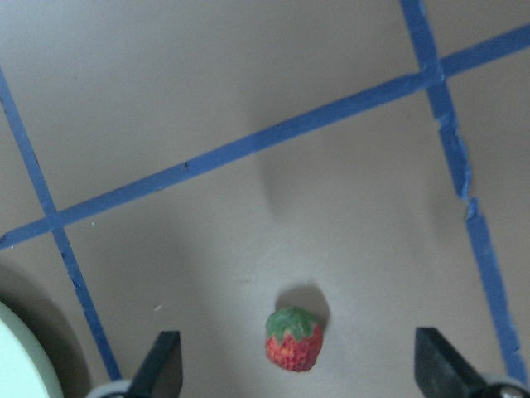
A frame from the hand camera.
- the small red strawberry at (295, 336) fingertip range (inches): 1.7
